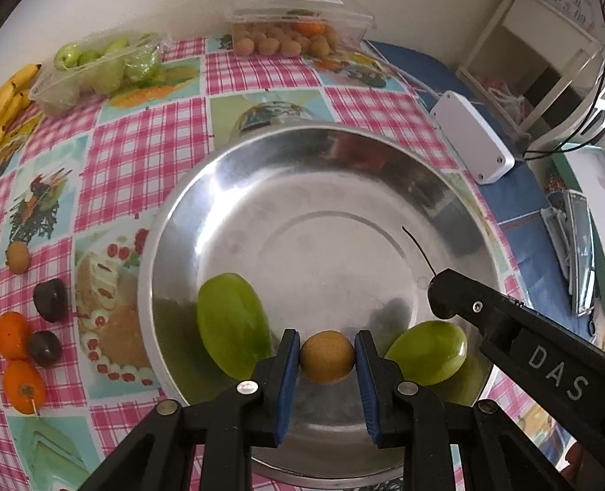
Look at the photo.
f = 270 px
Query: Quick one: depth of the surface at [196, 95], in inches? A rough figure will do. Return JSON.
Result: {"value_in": 9}
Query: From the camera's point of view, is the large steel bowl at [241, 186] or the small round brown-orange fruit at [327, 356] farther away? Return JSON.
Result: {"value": "large steel bowl"}
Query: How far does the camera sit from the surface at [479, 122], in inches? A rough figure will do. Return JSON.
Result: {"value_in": 9}
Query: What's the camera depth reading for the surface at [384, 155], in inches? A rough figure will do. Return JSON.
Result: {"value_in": 8}
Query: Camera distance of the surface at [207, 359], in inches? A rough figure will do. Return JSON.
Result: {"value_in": 5}
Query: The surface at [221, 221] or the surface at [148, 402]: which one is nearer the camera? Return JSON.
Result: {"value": "surface at [148, 402]"}
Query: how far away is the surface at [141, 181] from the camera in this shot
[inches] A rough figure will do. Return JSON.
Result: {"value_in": 7}
